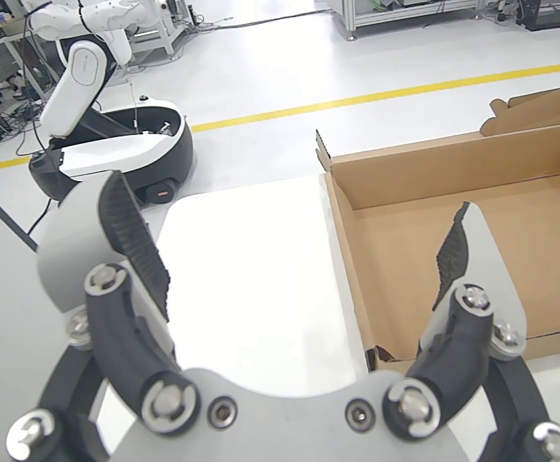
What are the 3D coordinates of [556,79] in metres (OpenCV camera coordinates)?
(1.641, -0.877, 1.702)

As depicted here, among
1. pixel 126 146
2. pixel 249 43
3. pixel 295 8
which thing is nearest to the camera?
pixel 126 146

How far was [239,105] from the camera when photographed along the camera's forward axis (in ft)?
7.04

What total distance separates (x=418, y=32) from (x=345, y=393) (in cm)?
308.6

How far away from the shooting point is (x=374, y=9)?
2.53 m

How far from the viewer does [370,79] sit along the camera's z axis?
2068 millimetres

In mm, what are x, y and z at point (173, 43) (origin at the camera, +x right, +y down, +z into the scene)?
(-1213, -2117, 3424)

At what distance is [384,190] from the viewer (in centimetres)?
40.0

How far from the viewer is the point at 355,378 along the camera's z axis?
11.75 inches

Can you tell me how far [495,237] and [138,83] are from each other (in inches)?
125.38

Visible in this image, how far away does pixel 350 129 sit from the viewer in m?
1.74

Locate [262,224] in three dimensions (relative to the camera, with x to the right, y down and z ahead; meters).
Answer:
(-0.024, -0.009, 0.436)

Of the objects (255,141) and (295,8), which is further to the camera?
(295,8)

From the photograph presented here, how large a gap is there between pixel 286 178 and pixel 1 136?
258.1cm

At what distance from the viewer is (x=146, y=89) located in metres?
2.66

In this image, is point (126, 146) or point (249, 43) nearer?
point (126, 146)

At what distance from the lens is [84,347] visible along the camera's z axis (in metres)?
0.08

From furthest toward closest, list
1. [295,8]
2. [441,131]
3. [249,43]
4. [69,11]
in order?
1. [295,8]
2. [249,43]
3. [441,131]
4. [69,11]

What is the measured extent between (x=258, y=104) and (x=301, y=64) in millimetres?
623

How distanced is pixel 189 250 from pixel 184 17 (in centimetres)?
408.8

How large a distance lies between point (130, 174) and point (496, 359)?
5.031 feet

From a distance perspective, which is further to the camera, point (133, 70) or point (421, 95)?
point (133, 70)

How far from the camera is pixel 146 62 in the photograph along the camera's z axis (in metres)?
3.16
